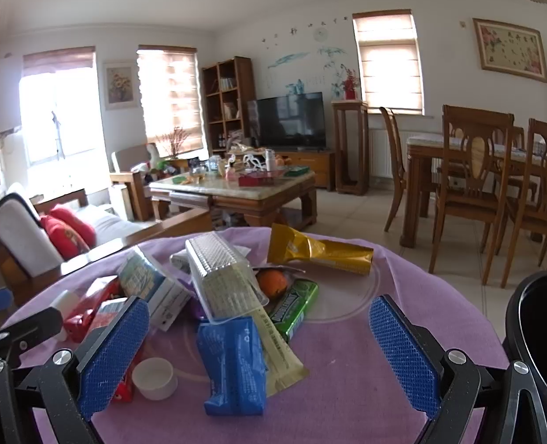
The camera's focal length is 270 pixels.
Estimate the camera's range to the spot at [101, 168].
Somewhere near 306.6 centimetres.
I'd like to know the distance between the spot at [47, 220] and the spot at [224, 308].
I get 136.7 centimetres.
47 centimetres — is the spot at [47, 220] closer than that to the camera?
No.
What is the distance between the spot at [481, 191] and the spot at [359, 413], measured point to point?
165.1 centimetres
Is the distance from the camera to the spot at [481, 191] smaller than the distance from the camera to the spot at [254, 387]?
No.
